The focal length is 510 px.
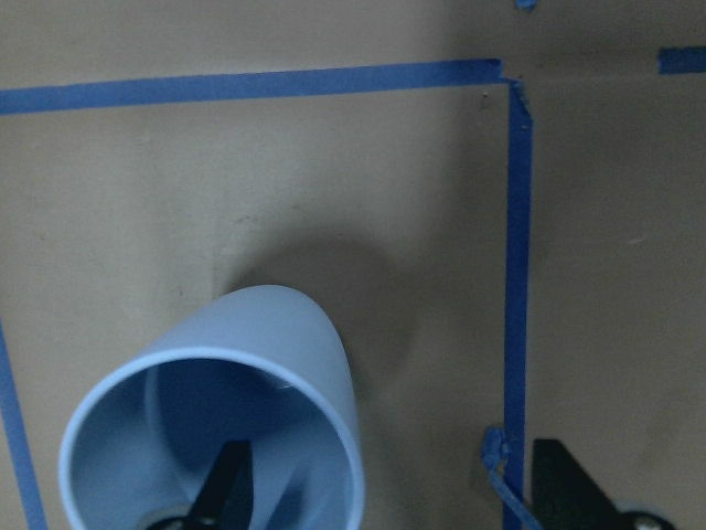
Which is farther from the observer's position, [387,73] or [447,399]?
[447,399]

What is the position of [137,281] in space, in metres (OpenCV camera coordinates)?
(-0.097, 0.007, 0.225)

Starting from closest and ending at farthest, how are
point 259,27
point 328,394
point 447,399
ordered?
point 328,394
point 259,27
point 447,399

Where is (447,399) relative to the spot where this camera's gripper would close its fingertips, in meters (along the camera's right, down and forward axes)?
(0.030, 0.004, 0.077)

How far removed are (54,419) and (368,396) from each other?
0.492 ft

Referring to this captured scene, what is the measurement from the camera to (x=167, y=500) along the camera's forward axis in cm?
16.3

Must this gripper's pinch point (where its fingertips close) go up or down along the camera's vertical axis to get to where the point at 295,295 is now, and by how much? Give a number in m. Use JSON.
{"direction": "up", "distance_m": 0.045}

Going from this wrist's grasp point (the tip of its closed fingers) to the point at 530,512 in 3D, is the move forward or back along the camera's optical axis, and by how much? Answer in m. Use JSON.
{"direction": "back", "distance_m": 0.053}

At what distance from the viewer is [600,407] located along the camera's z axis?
0.785ft

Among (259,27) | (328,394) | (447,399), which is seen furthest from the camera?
(447,399)

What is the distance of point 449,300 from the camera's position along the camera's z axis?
0.741 ft

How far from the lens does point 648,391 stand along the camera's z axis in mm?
237

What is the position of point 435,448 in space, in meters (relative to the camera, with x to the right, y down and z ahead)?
(0.037, 0.088, 0.244)

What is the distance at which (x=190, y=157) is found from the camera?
0.212 metres

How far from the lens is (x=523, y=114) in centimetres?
20.7

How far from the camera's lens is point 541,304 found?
22.6 centimetres

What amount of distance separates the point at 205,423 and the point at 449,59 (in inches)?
6.77

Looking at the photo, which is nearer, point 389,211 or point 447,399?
point 389,211

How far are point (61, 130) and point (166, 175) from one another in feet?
0.149

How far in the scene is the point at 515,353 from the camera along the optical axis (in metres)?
0.232

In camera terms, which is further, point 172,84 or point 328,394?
point 172,84

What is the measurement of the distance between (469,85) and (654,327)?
0.447 ft

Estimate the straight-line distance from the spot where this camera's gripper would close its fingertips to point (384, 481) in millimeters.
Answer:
100

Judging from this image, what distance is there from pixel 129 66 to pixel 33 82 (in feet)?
0.131

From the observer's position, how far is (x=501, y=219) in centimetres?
21.7

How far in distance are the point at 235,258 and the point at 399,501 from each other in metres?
0.144

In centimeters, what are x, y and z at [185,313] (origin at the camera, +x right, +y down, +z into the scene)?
(-7.7, 2.2, 22.9)
